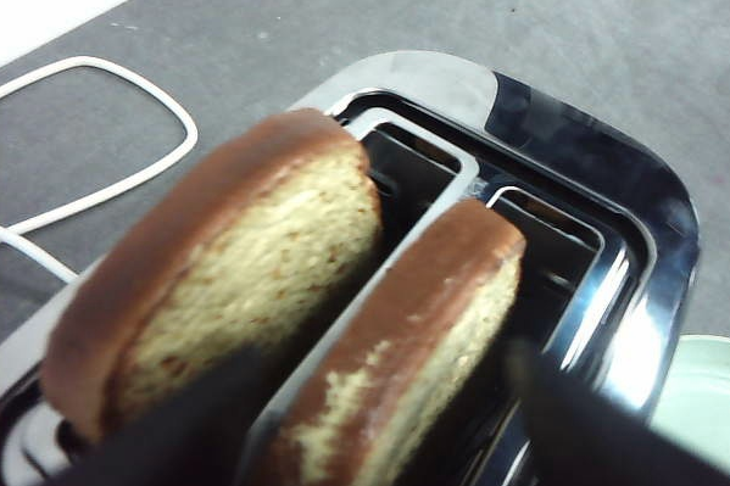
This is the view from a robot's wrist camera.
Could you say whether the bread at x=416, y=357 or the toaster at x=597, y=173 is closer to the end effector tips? The bread
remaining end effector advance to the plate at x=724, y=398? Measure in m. 0.183 metres
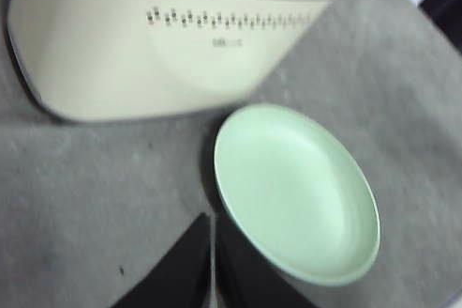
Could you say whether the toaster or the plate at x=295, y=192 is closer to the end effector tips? The toaster
